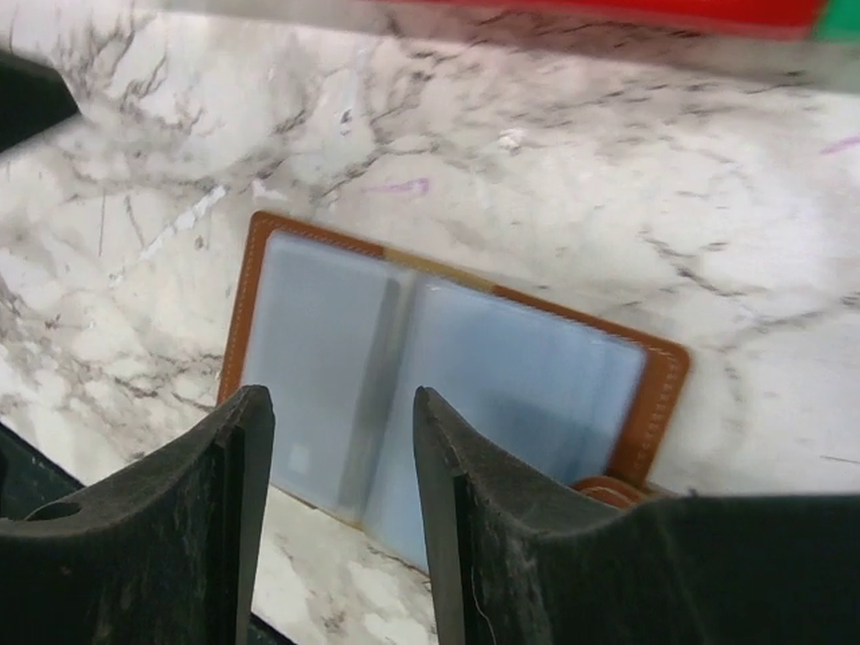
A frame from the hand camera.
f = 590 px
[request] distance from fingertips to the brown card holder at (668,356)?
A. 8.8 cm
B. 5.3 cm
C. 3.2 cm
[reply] A
